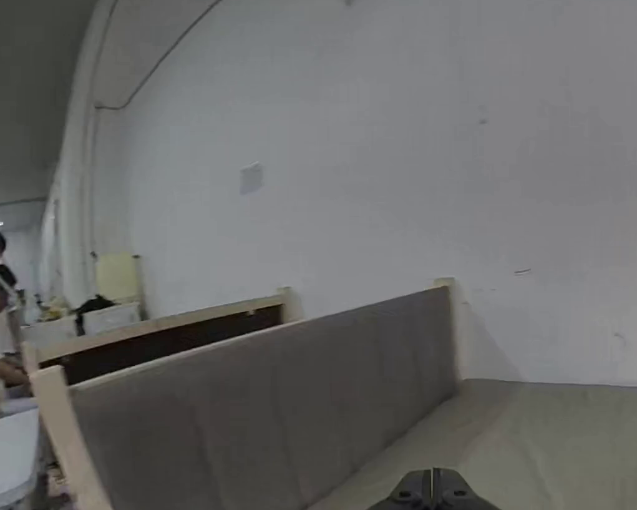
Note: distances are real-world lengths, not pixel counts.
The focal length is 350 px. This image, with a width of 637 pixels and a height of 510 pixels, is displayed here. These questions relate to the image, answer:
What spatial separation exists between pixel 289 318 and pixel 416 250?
2.450 feet

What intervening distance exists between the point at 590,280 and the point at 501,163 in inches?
19.34

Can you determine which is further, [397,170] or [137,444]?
[397,170]

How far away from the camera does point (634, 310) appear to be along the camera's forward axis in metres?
0.763

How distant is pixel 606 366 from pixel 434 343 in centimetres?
58.7

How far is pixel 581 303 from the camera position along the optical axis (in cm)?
88.8

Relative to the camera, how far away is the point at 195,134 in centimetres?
245.3

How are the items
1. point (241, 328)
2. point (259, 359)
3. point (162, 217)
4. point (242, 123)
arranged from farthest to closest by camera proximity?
point (162, 217), point (242, 123), point (241, 328), point (259, 359)

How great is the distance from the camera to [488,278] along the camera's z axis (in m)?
1.110

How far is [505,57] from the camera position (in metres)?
1.041

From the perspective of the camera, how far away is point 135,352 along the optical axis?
1.223m

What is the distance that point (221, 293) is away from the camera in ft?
7.431

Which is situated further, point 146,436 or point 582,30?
point 582,30

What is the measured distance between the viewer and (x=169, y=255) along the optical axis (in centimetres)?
280.2

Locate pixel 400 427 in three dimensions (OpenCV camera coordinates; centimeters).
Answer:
(19.8, 44.5, 82.3)

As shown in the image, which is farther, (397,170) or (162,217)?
(162,217)

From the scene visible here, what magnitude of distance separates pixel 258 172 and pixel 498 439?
1705mm

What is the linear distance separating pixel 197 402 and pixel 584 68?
4.498 ft

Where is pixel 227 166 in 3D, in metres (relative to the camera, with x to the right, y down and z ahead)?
(-0.571, -0.539, 2.150)

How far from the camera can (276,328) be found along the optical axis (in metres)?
0.625

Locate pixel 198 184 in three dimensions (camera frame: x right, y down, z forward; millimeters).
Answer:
(-837, -496, 2408)

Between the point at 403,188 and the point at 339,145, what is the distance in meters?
0.395

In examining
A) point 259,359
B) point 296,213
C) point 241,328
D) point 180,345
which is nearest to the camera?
point 259,359
